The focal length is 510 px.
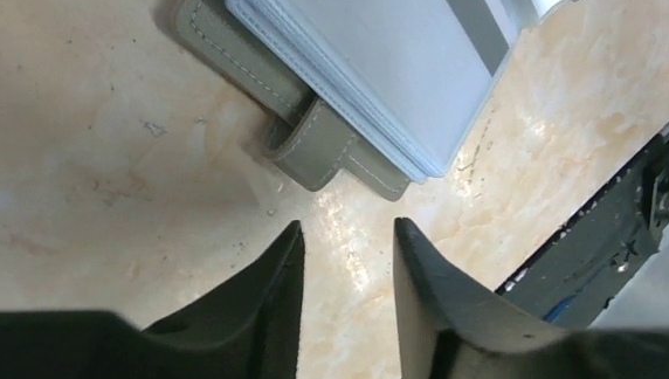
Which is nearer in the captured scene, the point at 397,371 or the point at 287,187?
the point at 287,187

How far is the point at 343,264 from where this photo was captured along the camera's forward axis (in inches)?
7.42

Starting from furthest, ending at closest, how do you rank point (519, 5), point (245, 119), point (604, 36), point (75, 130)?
1. point (604, 36)
2. point (519, 5)
3. point (245, 119)
4. point (75, 130)

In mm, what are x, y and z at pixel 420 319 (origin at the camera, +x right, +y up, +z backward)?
(16, -24, -96)

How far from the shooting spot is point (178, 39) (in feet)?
0.393

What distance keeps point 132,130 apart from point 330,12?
0.055m

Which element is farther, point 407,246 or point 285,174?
point 285,174

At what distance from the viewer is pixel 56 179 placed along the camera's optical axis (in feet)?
0.387

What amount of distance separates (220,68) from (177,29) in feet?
0.048

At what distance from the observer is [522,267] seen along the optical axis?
27.8cm

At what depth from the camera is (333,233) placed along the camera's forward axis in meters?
0.179

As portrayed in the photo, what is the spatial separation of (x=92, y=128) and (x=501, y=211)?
183 millimetres

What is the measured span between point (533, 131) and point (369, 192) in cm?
9.6

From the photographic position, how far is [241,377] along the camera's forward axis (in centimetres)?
6.7

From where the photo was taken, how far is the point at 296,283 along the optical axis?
0.130 m

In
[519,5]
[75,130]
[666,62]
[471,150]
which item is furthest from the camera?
[666,62]

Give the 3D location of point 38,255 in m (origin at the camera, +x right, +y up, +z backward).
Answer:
(-0.070, -0.016, -0.123)

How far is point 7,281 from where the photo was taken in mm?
121

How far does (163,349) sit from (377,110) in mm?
110

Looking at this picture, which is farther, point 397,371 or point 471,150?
point 397,371

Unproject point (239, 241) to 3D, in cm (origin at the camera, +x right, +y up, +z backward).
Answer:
(-2.9, -1.6, -15.6)

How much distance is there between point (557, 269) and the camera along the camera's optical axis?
0.299 meters

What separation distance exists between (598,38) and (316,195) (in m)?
0.159
